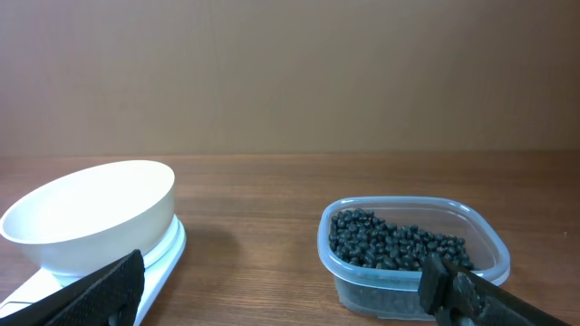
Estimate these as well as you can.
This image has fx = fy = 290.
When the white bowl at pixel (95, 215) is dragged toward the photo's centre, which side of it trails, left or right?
left
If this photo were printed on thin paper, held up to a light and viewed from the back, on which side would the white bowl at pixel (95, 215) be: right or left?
right
